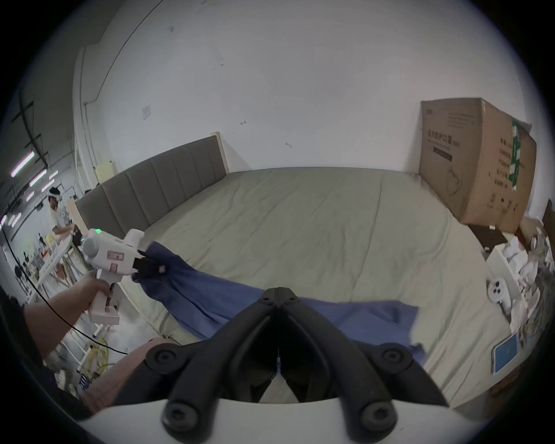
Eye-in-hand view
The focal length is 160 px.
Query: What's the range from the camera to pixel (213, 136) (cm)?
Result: 115.7 centimeters
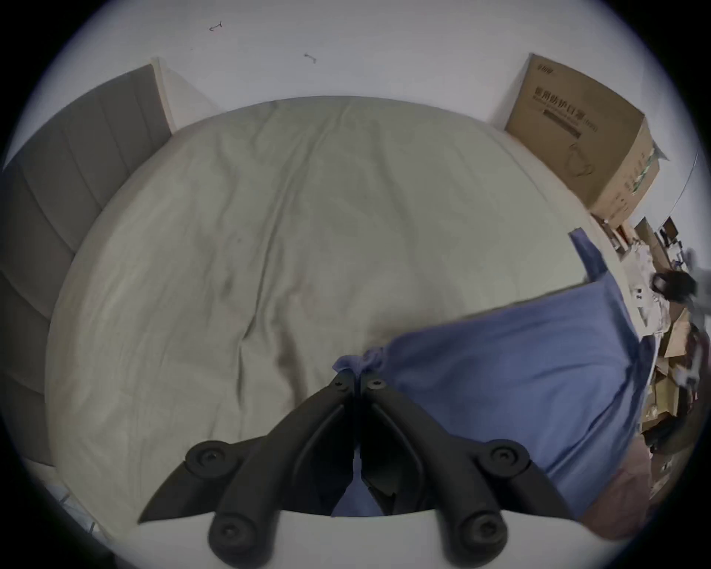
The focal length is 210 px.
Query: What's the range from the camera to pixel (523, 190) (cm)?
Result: 30.3 centimeters
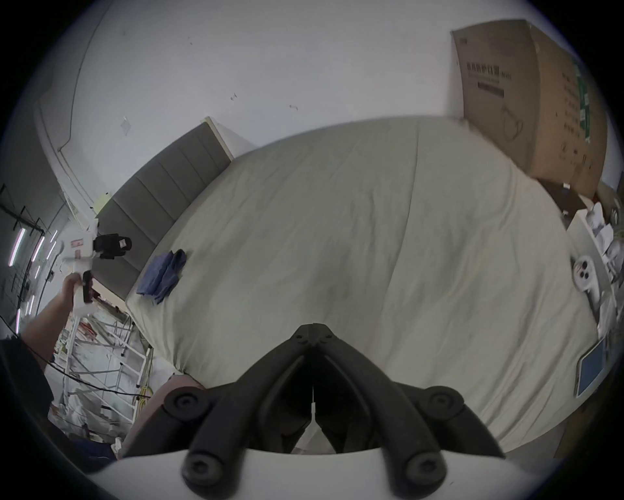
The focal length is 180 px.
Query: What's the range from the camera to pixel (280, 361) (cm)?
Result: 7.1 centimeters
